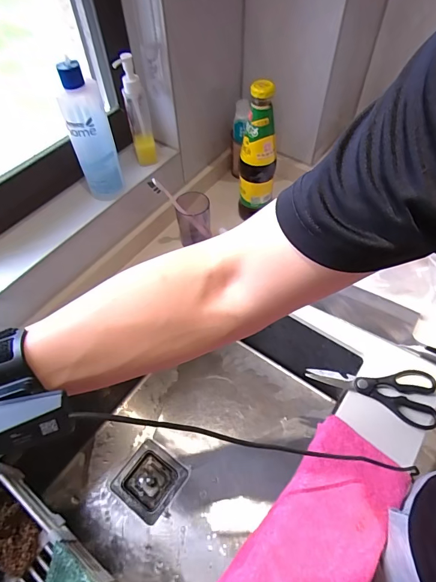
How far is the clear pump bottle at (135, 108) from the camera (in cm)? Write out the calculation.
Edge pixels: (121, 53), (151, 165)
Physical size ~ 20.0 cm
Size in pixels = sqrt((151 - 121)**2 + (165 - 53)**2) = 116 px
Focal length ~ 370 px
Depth = focal length * physical size / size in pixels = 370 * 20.0 / 116 = 63.8 cm
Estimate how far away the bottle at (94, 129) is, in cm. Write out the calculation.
Edge pixels: (65, 58), (111, 199)
Physical size ~ 23.7 cm
Size in pixels = sqrt((111 - 65)**2 + (199 - 58)**2) = 148 px
Depth = focal length * physical size / size in pixels = 370 * 23.7 / 148 = 59.2 cm
